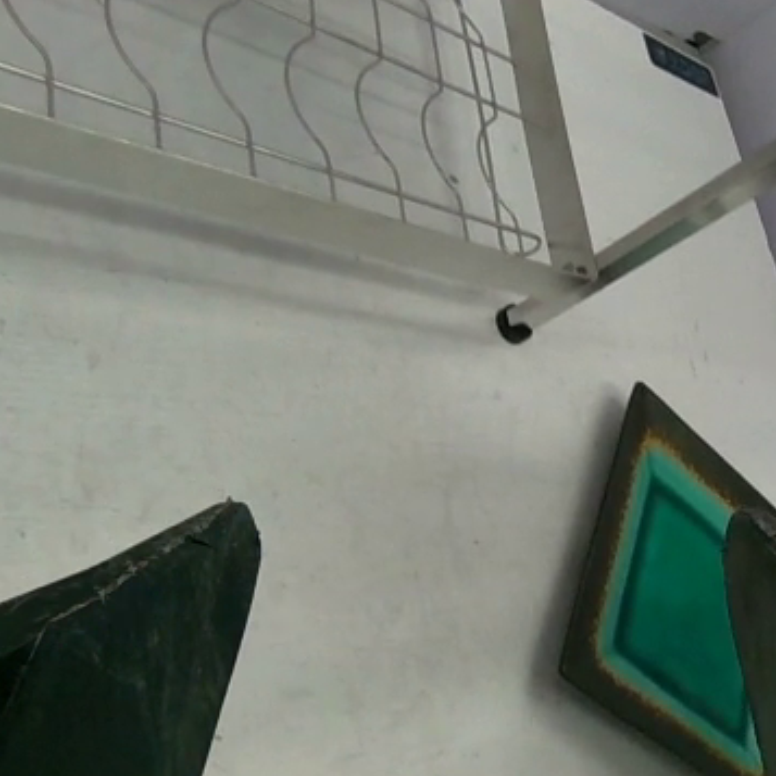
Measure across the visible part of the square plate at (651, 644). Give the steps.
Physical size ~ 20.9 cm
Edge pixels: (651, 391), (666, 745)
Size in the image = sqrt((666 - 651)**2 + (745 - 391)**2) = 354 px
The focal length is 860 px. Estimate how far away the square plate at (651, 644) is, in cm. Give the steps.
Distance from the camera = focal length * physical size / size in the image = 860 * 20.9 / 354 = 50.8 cm
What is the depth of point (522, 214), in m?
0.550
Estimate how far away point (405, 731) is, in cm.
37.2
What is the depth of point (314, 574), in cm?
36.6
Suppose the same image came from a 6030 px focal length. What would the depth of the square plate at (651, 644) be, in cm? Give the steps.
Distance from the camera = focal length * physical size / size in the image = 6030 * 20.9 / 354 = 356.0 cm
